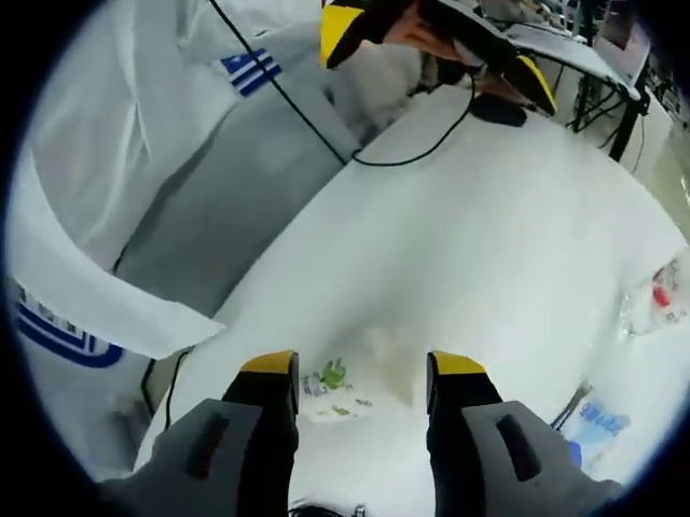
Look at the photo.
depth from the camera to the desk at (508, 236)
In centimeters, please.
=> 20.2 cm.
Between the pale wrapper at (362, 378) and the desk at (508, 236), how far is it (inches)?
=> 7.7 in.
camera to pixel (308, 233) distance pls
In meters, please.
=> 0.284 m.
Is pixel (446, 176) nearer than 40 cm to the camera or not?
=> Yes.
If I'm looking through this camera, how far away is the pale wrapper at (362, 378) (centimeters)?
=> 13.5 cm.
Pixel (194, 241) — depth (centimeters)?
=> 25.1 cm.
